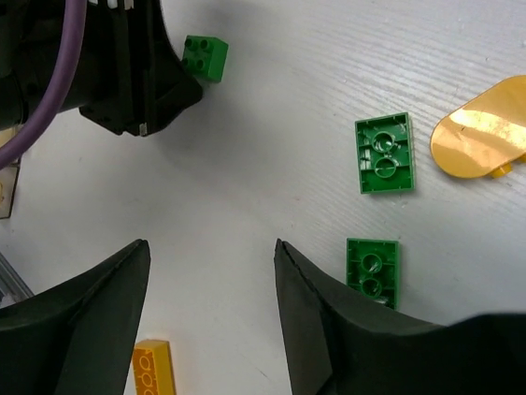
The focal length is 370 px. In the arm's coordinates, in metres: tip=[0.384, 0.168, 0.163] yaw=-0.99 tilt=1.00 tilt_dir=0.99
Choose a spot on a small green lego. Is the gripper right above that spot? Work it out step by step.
Small green lego: pixel (205, 52)
Where the gripper would land: (322, 229)
Offset right in the image ≈ -0.093 m
Offset up in the image ≈ 0.143 m
Image right, in the arm's axes = (cos(yaw), sin(yaw)) = (cos(-0.99), sin(-0.99)) = (0.549, -0.836)
Image up, in the arm's axes = (-sin(yaw), cos(yaw)) = (0.836, 0.549)
Move = offset right * image right + offset up * image up = -0.093 * (0.549, -0.836) + 0.143 * (0.836, 0.549) = (0.068, 0.156) m
Target = tip + move = (0.384, 0.168) + (0.068, 0.156) = (0.452, 0.324) m
Distance to move = sqrt(0.068^2 + 0.156^2) = 0.170 m
Lined up (within 0.02 m)? 0.170 >= 0.02, so no
